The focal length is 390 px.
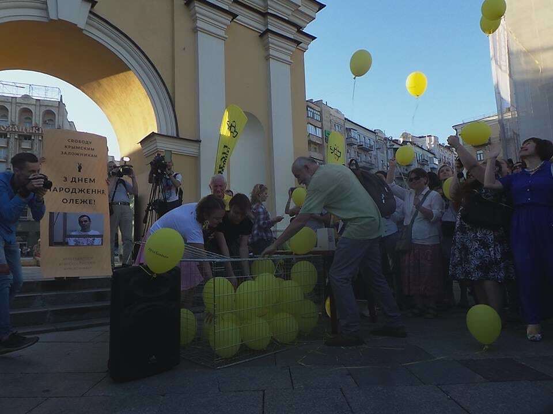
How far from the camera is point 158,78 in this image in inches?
329

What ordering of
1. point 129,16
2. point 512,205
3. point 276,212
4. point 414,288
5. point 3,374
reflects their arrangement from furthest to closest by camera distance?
1. point 276,212
2. point 129,16
3. point 414,288
4. point 512,205
5. point 3,374

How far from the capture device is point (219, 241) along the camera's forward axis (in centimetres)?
416

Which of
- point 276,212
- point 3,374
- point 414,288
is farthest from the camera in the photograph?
point 276,212

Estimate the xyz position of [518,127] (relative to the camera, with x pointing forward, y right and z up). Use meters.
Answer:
(9.25, 5.67, 1.87)

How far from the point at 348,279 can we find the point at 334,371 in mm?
943

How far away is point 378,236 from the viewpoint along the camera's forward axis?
3691 mm

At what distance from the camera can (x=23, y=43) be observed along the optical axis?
7.60 m

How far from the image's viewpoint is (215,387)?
2.51m

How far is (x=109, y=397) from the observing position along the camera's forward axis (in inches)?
95.4

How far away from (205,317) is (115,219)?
3.92 meters

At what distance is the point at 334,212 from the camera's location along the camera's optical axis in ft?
12.2

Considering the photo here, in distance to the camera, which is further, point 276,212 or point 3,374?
point 276,212

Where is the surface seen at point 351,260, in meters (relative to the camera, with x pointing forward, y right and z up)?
(3.56, 0.68, -0.49)

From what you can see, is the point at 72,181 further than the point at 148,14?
No

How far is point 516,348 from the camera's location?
3.27 metres

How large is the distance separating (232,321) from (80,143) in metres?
3.73

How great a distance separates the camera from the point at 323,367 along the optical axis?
289 centimetres

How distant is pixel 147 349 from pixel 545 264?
11.4 feet

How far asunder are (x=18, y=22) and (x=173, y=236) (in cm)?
665

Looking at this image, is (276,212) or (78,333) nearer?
(78,333)

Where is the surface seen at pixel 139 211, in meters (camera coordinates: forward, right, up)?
(8.17, -2.84, -0.09)

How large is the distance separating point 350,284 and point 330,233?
2.63ft
